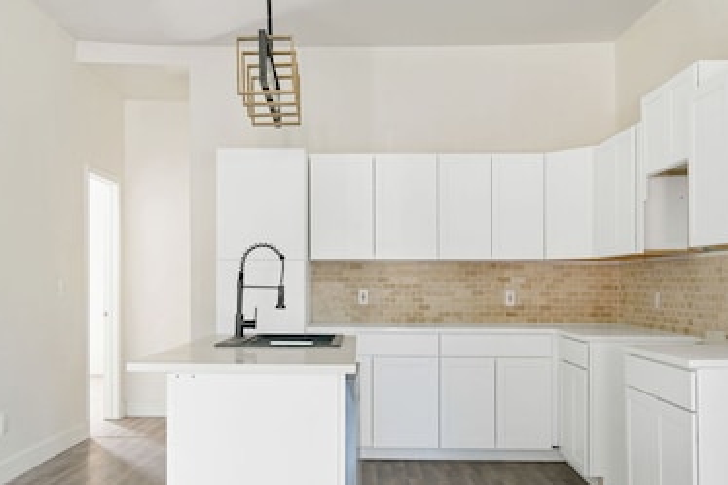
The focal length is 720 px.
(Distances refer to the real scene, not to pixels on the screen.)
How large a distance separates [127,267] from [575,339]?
4132 millimetres

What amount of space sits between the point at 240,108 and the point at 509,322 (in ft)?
8.68

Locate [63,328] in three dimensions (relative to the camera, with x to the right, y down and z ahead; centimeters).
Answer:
(-220, 63, 522)

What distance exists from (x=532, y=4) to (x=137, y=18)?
8.77ft

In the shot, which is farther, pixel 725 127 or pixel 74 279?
pixel 74 279

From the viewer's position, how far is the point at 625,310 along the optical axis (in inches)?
212

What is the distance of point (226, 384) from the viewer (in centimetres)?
254

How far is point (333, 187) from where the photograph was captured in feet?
17.3

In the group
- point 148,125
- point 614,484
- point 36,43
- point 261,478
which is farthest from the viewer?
point 148,125

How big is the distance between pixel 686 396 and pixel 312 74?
12.6 ft

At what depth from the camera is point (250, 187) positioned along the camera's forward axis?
5.09 metres

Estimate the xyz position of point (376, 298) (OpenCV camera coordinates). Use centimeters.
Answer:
(10, 44, 555)

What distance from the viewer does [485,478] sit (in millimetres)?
4484

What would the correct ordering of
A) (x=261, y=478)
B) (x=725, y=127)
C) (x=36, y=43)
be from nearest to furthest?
(x=261, y=478) < (x=725, y=127) < (x=36, y=43)

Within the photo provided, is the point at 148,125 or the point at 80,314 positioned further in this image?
the point at 148,125

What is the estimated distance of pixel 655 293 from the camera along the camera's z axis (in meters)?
4.85

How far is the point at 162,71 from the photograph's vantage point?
5824 millimetres

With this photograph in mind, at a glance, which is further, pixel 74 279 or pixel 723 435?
pixel 74 279

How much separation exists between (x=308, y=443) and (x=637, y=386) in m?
1.66

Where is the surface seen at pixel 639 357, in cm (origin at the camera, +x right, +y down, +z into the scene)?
(126, 53, 329)

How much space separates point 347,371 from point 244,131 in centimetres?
353

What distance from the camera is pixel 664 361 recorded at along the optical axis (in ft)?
9.77

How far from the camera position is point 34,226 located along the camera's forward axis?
481 cm
